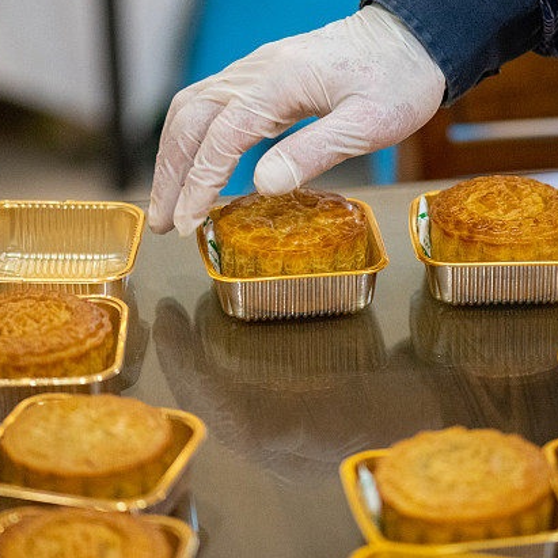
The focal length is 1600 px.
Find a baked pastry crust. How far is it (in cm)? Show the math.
Location: (463, 486)
Edges: (379, 489), (550, 484)
Apparent size = sqrt((550 - 379)^2 + (489 - 484)^2) = 171 px
Physical size: about 6.7 cm
Distance = focal length * physical size / apparent size = 1600 * 6.7 / 171 = 62.7 cm
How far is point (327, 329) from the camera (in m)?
0.794
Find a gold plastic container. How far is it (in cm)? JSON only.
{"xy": [136, 504], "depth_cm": 62.7}
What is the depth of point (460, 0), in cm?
83.1
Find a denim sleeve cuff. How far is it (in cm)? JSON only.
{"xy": [465, 6], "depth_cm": 83.1}
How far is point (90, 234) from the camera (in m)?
0.861
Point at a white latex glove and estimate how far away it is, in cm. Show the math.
Location: (289, 91)
Edges: (154, 178), (425, 50)
Apparent size = sqrt((425 - 154)^2 + (178 - 50)^2) = 300 px
Physical size: about 15.4 cm
Distance = focal length * physical size / apparent size = 1600 * 15.4 / 300 = 82.1 cm
